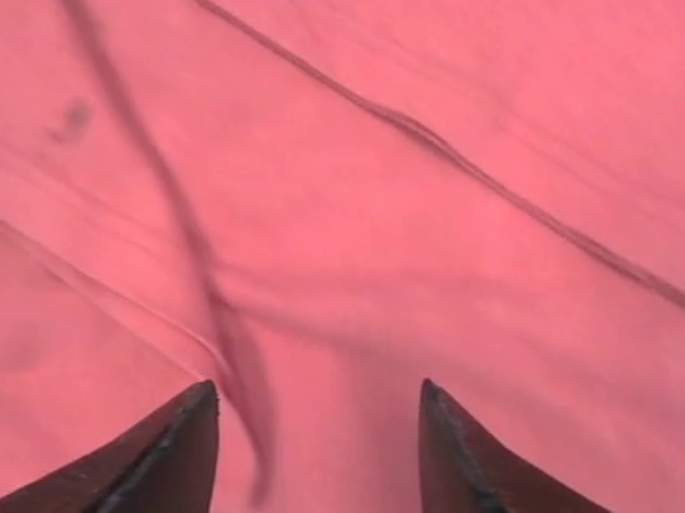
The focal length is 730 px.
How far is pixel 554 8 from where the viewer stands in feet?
0.742

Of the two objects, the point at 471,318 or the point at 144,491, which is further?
the point at 471,318

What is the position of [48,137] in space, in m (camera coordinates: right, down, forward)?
(-0.090, -0.036, 0.226)

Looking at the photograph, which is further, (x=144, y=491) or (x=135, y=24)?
(x=135, y=24)

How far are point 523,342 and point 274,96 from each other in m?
0.109

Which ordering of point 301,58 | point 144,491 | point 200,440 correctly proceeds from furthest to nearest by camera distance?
point 301,58 > point 200,440 > point 144,491

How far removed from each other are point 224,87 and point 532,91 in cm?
9.4

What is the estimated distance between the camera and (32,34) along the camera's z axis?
0.224m

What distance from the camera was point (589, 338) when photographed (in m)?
0.231

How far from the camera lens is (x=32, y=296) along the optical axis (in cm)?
22.8

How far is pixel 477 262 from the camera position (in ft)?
0.752

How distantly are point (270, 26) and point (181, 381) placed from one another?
11.3cm

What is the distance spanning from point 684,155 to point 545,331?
0.069 metres

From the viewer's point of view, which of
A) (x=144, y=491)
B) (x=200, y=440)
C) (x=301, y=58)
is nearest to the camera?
(x=144, y=491)

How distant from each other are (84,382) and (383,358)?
9.6 cm

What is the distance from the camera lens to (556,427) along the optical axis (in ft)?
0.765

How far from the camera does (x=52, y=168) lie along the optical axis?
22.7 centimetres

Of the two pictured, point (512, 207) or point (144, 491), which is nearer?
point (144, 491)

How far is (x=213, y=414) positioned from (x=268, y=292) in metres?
0.089

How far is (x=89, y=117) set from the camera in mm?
226

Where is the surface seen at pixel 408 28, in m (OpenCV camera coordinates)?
(0.020, -0.068, 0.224)

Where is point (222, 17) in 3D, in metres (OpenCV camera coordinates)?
(-0.036, -0.072, 0.224)

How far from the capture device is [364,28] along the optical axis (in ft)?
0.734
